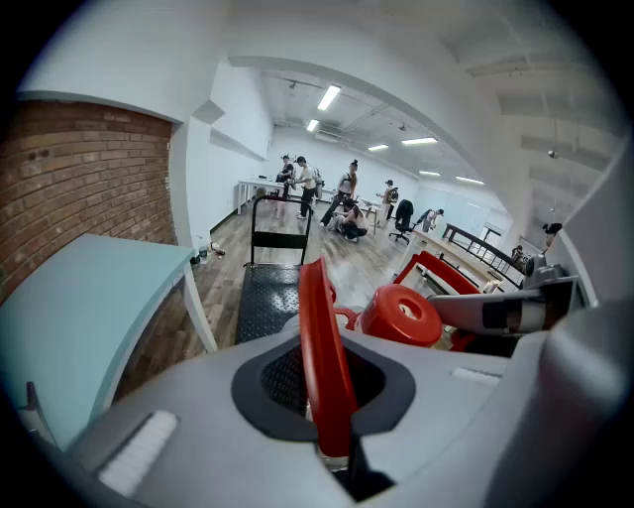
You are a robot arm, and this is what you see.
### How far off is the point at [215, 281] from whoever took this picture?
1.27 m

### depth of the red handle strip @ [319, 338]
0.07 m

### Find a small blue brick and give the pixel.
I can't answer that: there isn't a small blue brick in the photo.

